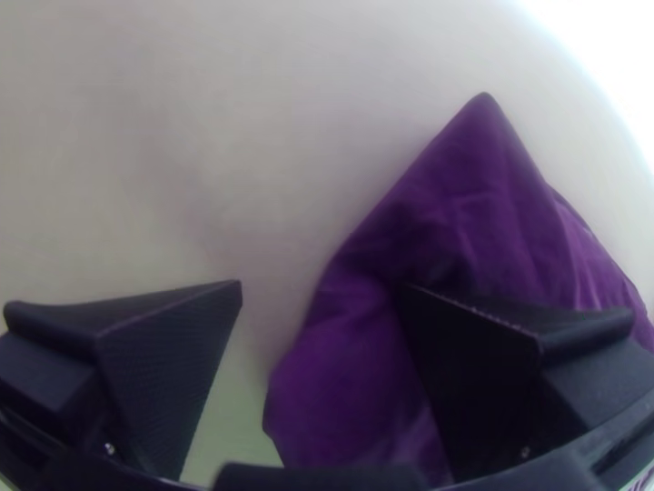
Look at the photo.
(1) What distance is the surface at column 161, row 47 from the camera at in centimeters? Digits only.
Solution: 12.6
(2) Say which is more distant from the camera: the surface at column 299, row 156 or the surface at column 389, row 235.
Solution: surface at column 299, row 156
(3) depth of the surface at column 231, row 72
In centimeters, please. Digits only.
Solution: 13.1
